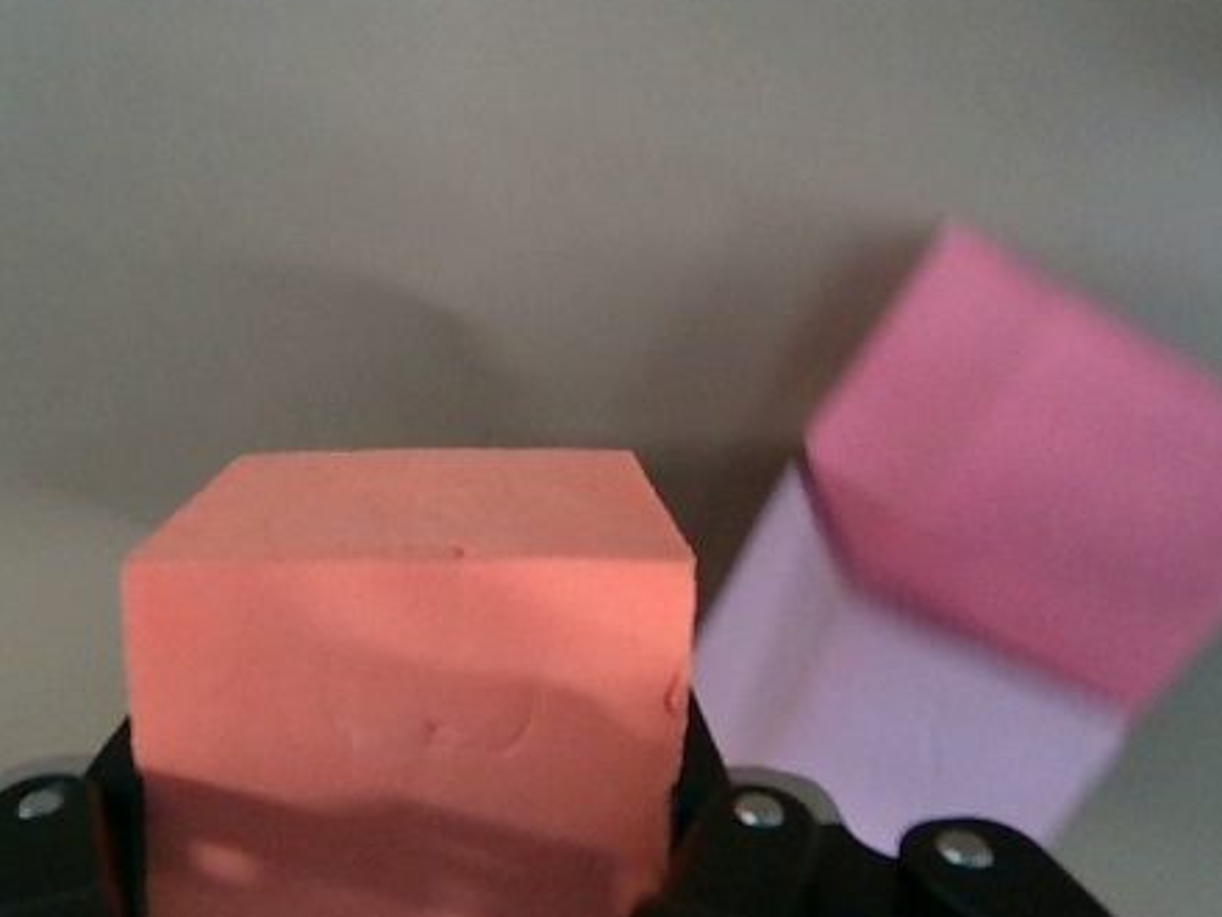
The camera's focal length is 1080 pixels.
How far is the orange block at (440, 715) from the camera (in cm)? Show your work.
Physical span: about 6.0 cm
Edge pixels: (134, 715), (684, 715)
Span in the image = 684 - 134 = 550 px
Depth = focal length * physical span / span in the image = 1080 * 6.0 / 550 = 11.8 cm
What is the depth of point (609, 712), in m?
0.115
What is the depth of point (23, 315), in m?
0.255
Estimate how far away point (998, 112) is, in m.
0.224
